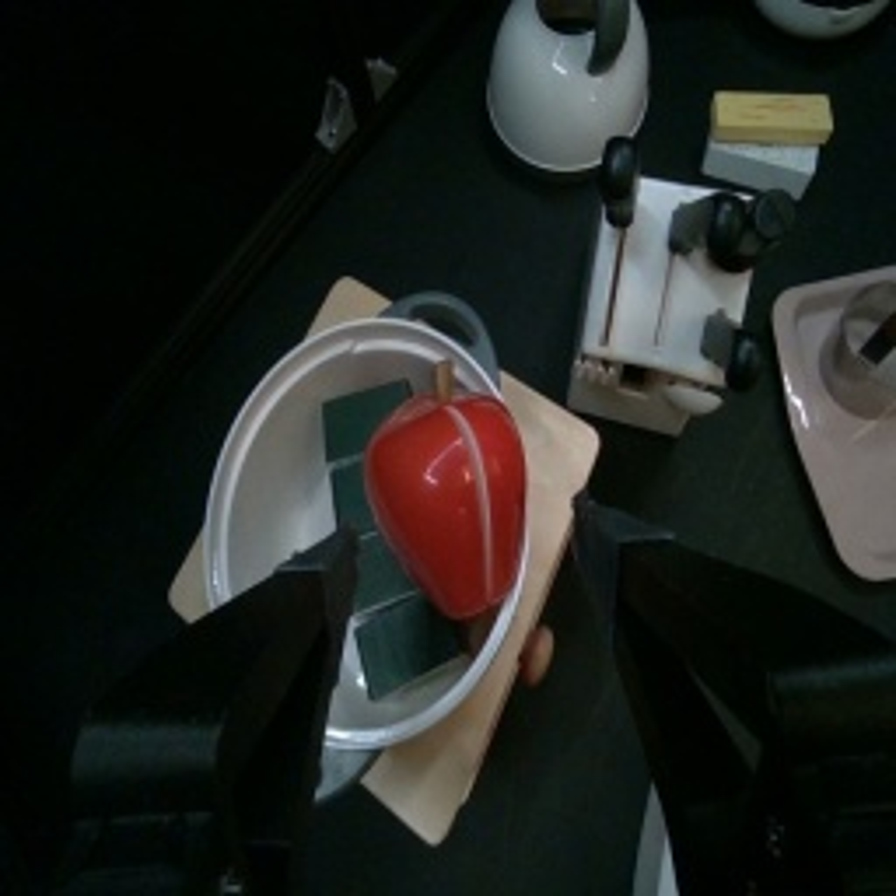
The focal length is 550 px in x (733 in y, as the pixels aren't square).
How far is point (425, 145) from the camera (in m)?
0.435
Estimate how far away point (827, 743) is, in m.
0.070
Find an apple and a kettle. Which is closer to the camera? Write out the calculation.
Apple: pixel (442, 477), depth ≈ 15.9 cm
Kettle: pixel (568, 78), depth ≈ 36.8 cm
Comparison: 15.9 < 36.8
Answer: apple
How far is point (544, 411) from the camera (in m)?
0.250
